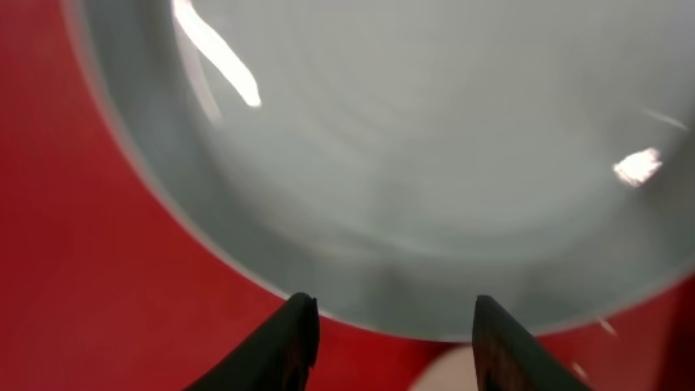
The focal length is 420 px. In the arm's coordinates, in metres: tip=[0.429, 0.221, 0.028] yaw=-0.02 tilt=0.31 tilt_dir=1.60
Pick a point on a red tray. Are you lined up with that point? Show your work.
Red tray: pixel (117, 310)
Spot straight below the gripper: (392, 264)
Offset right in the picture ≈ -0.088 m
Offset up in the picture ≈ -0.018 m
Picture right, in the arm's axes = (cos(yaw), sin(yaw)) = (cos(-0.02), sin(-0.02)) = (1.000, -0.020)
Picture up, in the arm's axes = (-sin(yaw), cos(yaw)) = (0.020, 1.000)
Move = offset right · picture right + offset up · picture up = -0.088 · (1.000, -0.020) + (-0.018) · (0.020, 1.000) = (-0.088, -0.016) m
Goal = tip + move = (0.429, 0.221) + (-0.088, -0.016) = (0.341, 0.205) m
Length of the move = √((-0.088)² + (-0.016)²) = 0.089 m
Lined up (within 0.02 m)? 0.089 ≥ 0.02, so no
